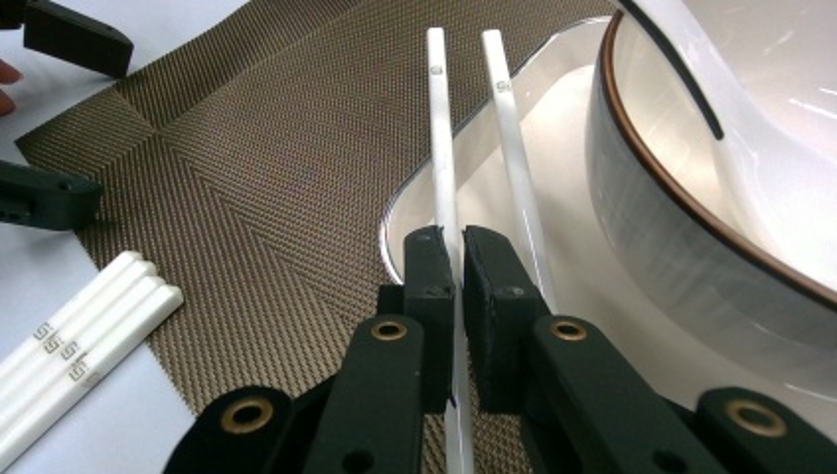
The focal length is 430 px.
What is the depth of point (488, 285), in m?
0.076
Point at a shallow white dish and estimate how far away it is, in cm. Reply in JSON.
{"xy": [682, 366], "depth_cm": 11.6}
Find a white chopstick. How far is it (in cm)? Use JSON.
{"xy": [530, 230], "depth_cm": 10.3}
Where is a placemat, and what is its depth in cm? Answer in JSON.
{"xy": [251, 147], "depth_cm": 18.0}
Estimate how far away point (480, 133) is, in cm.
15.4
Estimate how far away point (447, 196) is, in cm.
10.9
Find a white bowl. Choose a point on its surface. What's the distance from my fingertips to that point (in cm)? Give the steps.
Where the fingertips would meet: pixel (451, 261), depth ≈ 11.2 cm
White bowl: pixel (743, 301), depth ≈ 6.8 cm
Forward = object depth - fingertip depth = 6.8 - 11.2 = -4.4 cm
Right of the fingertips ≈ 4.3 cm
Down from the fingertips ≈ 0.4 cm
Distance = √(forward² + right² + down²) = √((-4.4)² + 4.3² + 0.4²) = 6.2 cm
